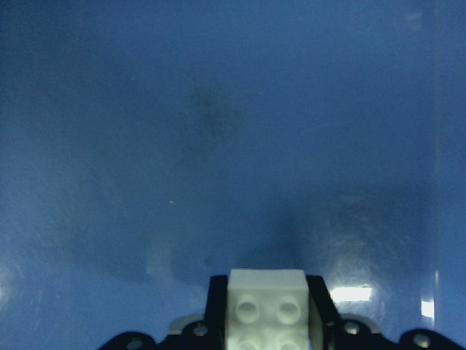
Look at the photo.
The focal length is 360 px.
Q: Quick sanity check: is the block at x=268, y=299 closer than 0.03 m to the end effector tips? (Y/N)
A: Y.
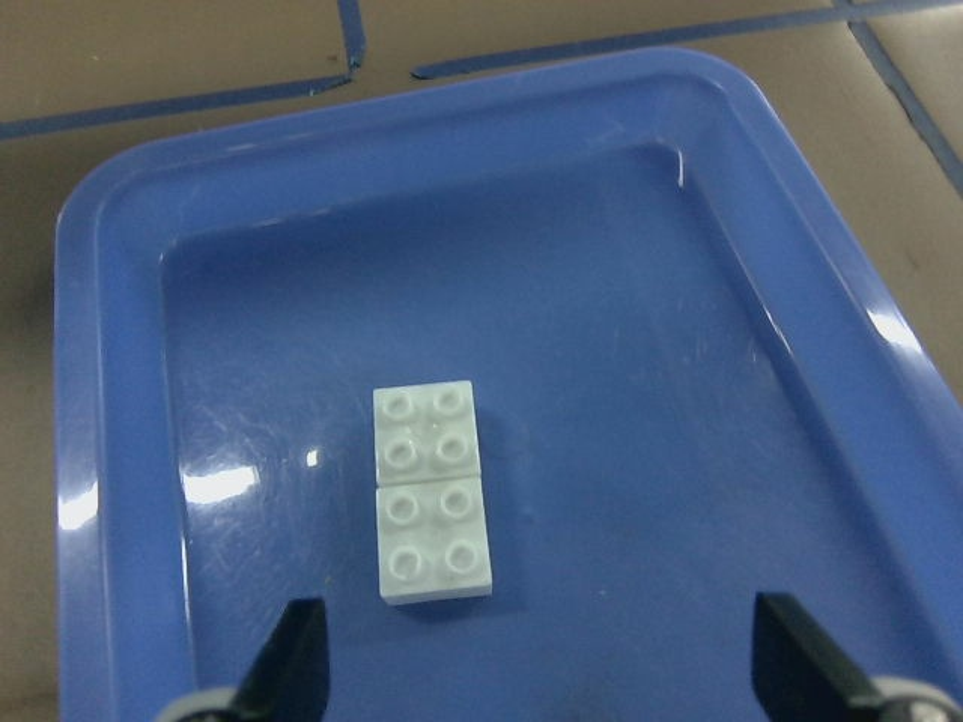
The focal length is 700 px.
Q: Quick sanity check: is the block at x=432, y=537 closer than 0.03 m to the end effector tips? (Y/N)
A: N.
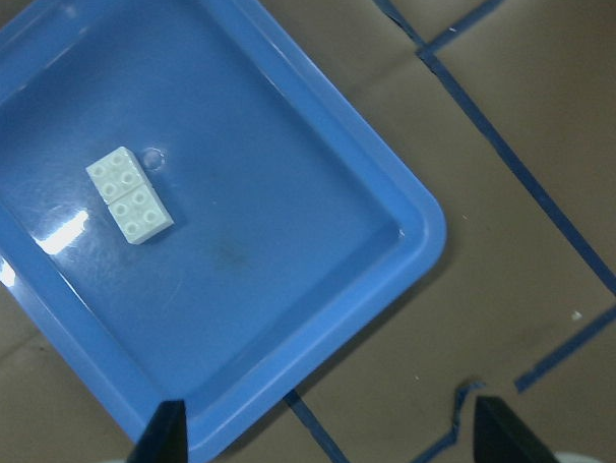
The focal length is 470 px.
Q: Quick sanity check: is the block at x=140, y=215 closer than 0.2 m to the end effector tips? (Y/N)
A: N.
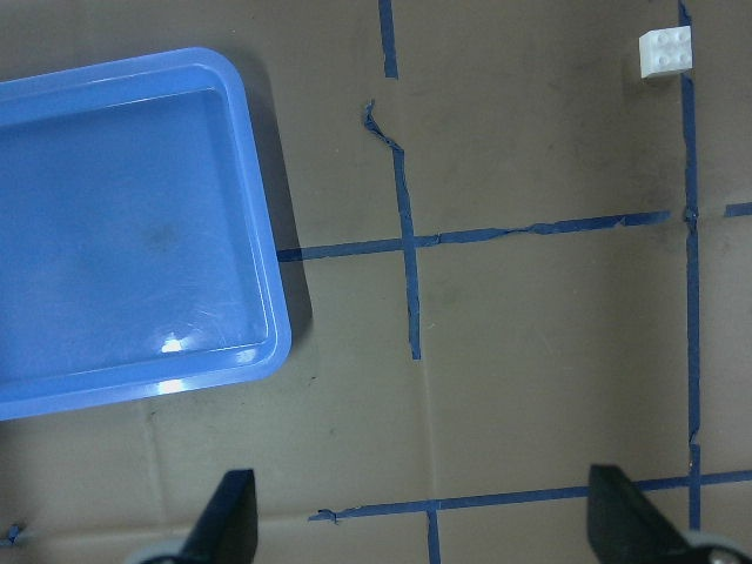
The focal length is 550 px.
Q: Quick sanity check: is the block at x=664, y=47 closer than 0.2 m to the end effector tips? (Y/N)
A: N.
